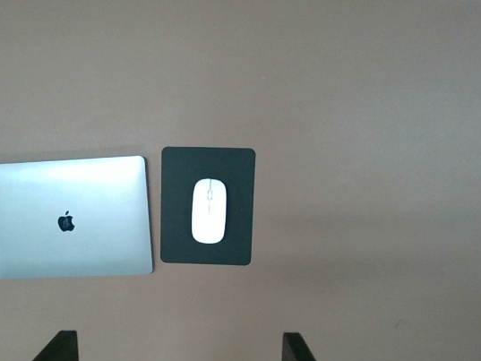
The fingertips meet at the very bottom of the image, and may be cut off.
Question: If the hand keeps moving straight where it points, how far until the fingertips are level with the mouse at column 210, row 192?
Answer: 43.6 centimetres

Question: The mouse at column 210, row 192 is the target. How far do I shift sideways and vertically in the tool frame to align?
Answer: right by 2.4 centimetres, up by 7.0 centimetres

